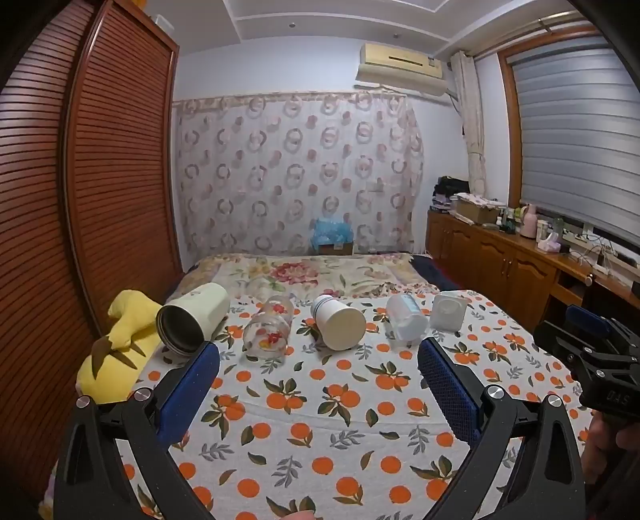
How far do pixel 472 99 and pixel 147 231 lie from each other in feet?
8.83

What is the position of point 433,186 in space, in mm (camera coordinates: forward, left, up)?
(2192, -1151, 861)

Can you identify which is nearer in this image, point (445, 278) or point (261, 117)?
point (445, 278)

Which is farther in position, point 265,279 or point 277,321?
point 265,279

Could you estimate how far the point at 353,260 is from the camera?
5.062ft

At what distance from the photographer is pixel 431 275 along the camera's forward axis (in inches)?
51.39

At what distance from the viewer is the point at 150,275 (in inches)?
38.02

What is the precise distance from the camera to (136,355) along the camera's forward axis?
438 millimetres

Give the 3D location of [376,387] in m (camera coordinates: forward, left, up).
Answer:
(0.287, -0.073, -0.149)

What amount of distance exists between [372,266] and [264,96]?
1762 mm

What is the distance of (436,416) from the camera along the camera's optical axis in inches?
9.06

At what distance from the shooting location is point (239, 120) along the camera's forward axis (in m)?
1.81

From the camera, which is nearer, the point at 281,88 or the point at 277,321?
the point at 277,321

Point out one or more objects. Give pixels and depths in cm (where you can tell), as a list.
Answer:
- wooden wardrobe (80, 200)
- square white cup (448, 310): 38.6 cm
- clear printed glass (269, 331)
- clear plastic cup (406, 319)
- floral bedspread (320, 271): 137.5 cm
- cream steel-lined tumbler (191, 318)

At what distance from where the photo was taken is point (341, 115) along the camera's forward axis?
1890mm

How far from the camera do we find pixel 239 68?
1633 millimetres

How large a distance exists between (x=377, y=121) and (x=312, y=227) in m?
1.19

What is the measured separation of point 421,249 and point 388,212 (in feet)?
1.79
